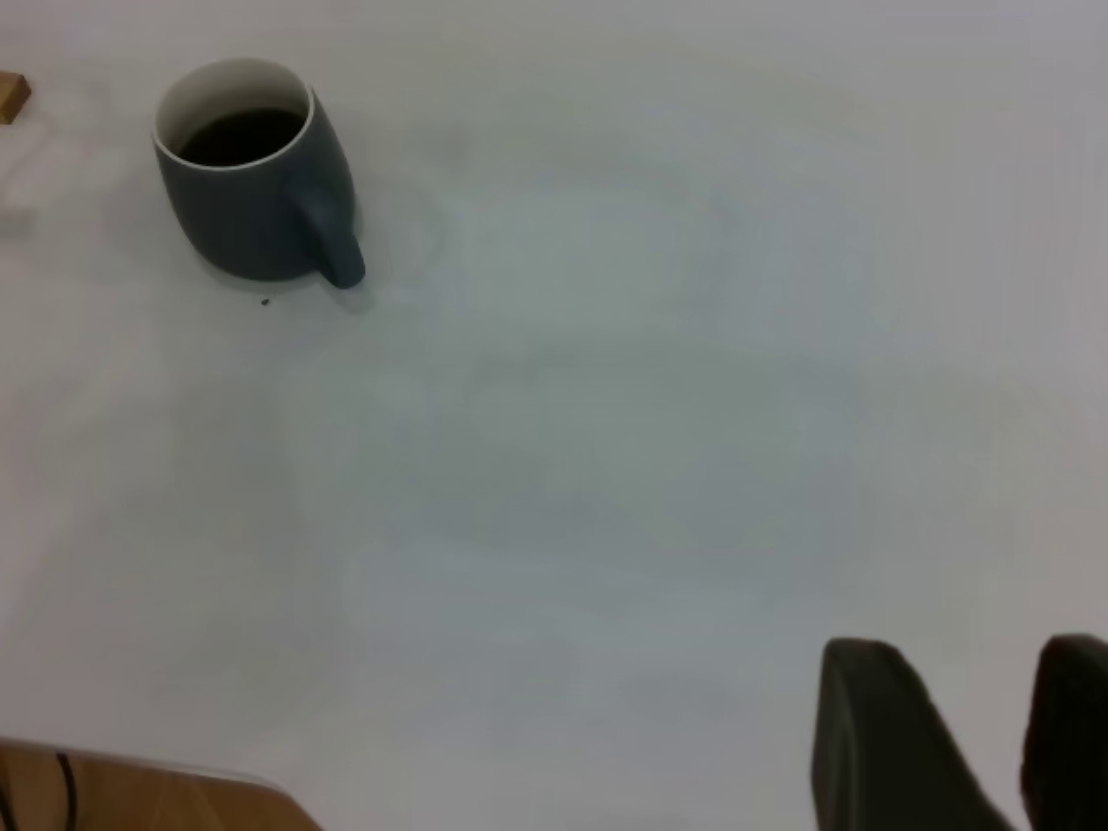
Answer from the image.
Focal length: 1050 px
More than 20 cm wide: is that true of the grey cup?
no
